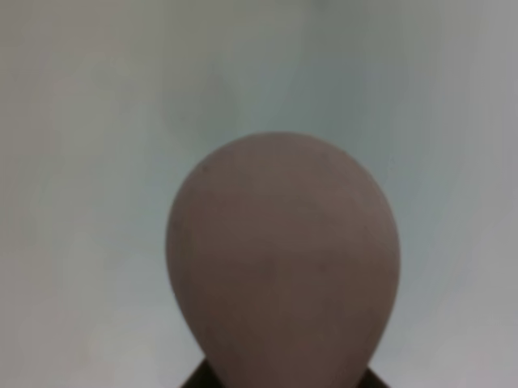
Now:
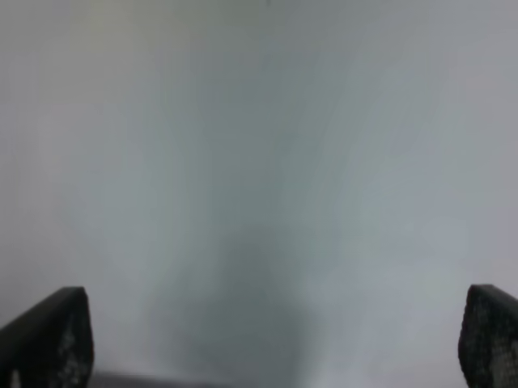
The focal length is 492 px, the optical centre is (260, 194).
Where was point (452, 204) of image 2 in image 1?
out of view
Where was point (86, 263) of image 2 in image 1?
out of view
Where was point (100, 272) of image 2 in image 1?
out of view
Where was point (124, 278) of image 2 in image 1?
out of view
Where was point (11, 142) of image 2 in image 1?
out of view
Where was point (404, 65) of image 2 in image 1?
out of view
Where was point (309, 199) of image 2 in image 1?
out of view
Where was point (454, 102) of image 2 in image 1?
out of view
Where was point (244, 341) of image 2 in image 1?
out of view
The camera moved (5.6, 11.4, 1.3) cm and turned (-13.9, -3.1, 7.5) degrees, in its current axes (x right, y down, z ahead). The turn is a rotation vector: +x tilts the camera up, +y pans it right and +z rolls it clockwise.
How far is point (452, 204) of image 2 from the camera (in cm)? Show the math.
Match in image 1: out of view, so can't triangulate
Estimated depth ≈ 28.2 cm
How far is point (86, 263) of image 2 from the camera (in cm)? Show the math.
Match in image 1: out of view, so can't triangulate
Estimated depth ≈ 30.3 cm
